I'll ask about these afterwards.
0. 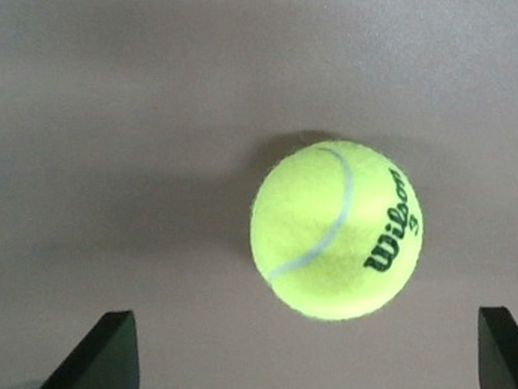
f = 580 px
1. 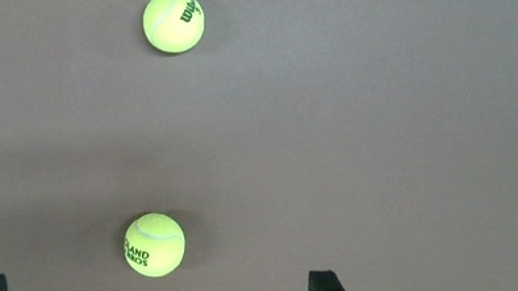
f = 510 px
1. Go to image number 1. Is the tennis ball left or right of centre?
left
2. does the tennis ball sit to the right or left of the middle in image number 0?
right
